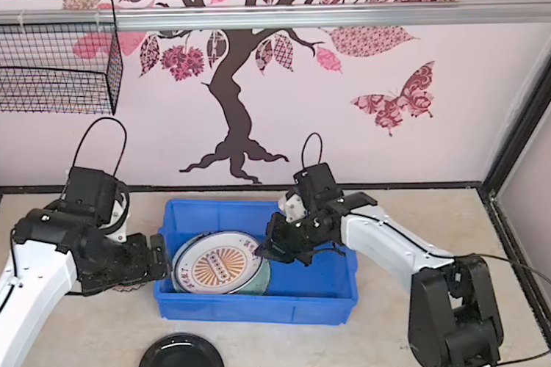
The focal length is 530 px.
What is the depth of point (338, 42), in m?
1.013
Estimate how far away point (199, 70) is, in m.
1.056
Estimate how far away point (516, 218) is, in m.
1.206
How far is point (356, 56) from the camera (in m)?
1.041
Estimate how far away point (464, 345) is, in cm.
62.6
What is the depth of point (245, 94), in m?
1.100
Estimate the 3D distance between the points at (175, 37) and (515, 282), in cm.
82.4
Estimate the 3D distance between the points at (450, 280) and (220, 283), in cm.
45.1
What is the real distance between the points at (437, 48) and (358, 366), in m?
0.627
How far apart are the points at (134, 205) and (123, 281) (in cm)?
48.6
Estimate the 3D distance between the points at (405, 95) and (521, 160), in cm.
31.0
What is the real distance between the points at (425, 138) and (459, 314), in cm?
65.2
